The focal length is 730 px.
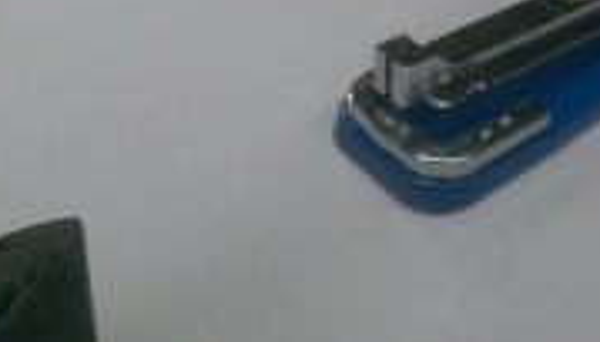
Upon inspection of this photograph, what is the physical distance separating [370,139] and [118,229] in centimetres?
8.1

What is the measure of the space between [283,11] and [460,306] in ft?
0.518

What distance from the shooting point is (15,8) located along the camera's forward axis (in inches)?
12.58

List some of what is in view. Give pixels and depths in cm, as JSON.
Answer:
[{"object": "stapler", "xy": [574, 35], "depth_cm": 23.3}]

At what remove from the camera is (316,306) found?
7.63 inches

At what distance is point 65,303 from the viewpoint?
0.274 ft

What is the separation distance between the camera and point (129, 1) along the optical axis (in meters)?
0.316

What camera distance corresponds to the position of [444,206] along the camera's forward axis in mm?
211

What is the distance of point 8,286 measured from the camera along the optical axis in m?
0.076

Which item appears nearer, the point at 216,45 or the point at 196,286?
the point at 196,286

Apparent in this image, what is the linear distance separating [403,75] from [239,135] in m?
0.067

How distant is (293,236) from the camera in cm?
21.2

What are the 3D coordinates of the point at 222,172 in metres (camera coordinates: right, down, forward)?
(-0.024, 0.001, 0.235)

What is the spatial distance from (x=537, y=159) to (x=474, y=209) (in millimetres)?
30

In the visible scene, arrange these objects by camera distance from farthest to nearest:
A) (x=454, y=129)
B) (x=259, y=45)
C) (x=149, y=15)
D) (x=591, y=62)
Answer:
1. (x=149, y=15)
2. (x=259, y=45)
3. (x=591, y=62)
4. (x=454, y=129)

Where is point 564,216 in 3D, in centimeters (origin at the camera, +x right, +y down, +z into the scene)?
(7.8, 1.3, 20.8)

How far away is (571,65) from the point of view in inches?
9.28

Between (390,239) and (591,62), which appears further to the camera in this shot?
(591,62)
